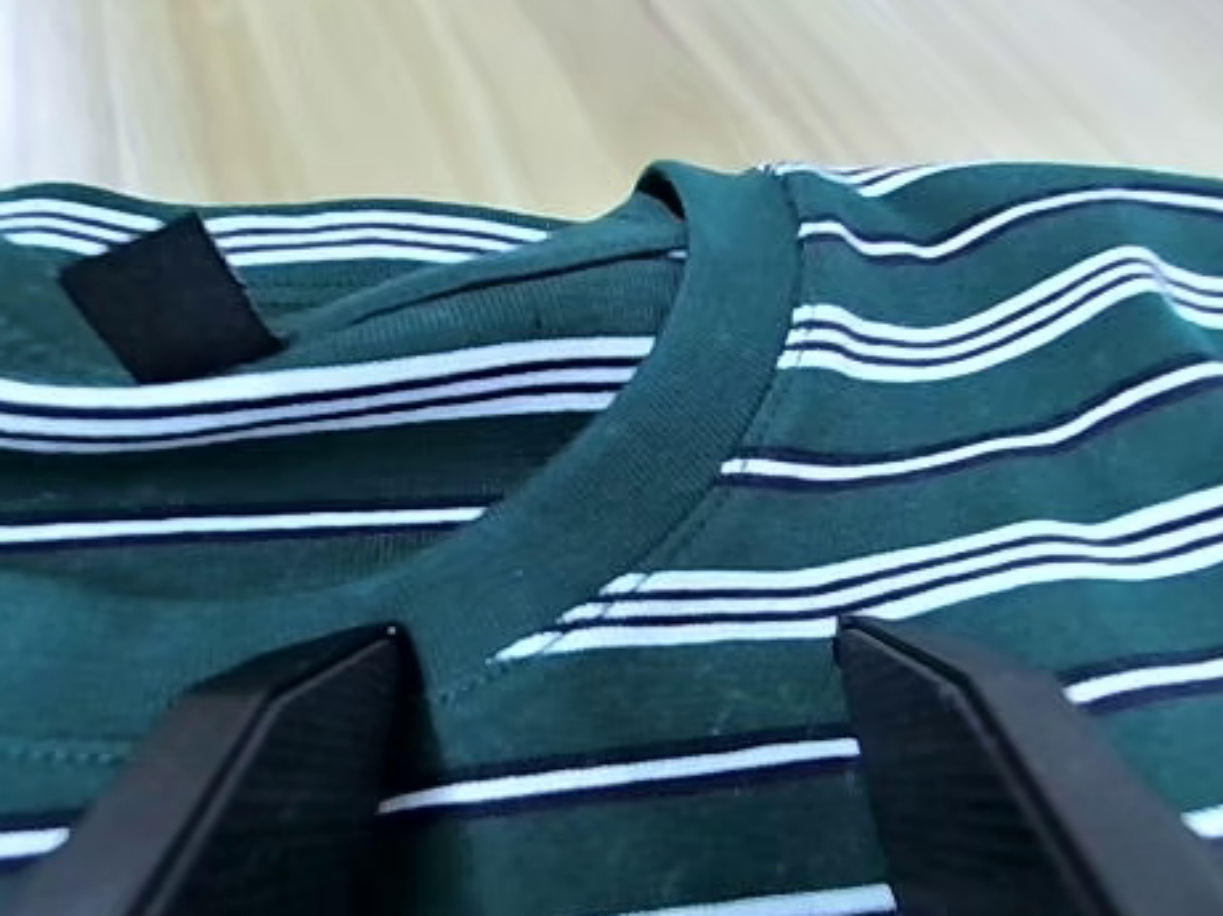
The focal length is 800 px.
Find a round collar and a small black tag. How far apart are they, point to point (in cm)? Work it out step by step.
Round collar: at (653, 444), depth: about 11.5 cm
Small black tag: at (173, 290), depth: about 10.9 cm
Offset across the image: about 6.8 cm
Depth offset = 11.5 - 10.9 = 0.6 cm
Distance = sqrt(offset across the image^2 + depth offset^2) = sqrt(6.8^2 + 0.6^2) = 6.8 cm
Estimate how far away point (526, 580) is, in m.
0.107
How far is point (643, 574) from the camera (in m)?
0.109
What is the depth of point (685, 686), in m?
0.103
